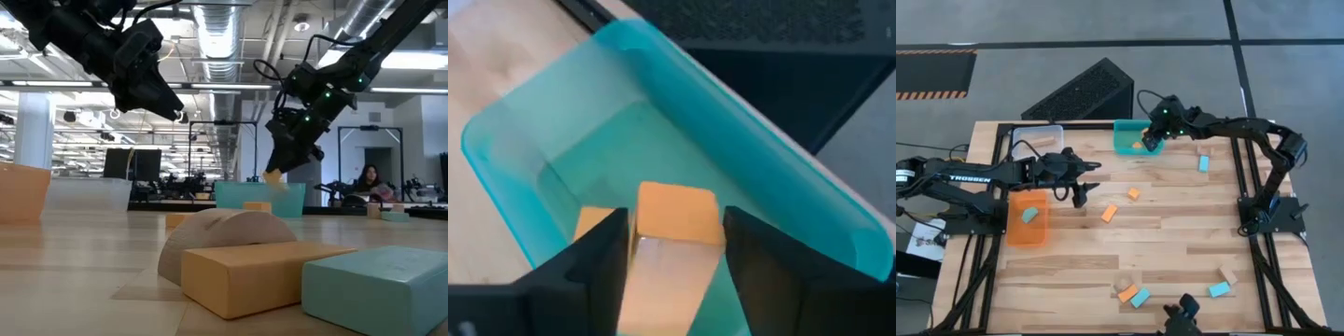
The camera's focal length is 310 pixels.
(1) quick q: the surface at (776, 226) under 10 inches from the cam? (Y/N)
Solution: Y
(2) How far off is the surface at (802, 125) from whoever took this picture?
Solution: approx. 31.4 inches
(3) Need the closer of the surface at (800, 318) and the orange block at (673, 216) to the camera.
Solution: the surface at (800, 318)
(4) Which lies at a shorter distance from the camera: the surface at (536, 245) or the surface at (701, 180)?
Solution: the surface at (536, 245)
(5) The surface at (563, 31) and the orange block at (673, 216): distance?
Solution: approx. 9.3 inches
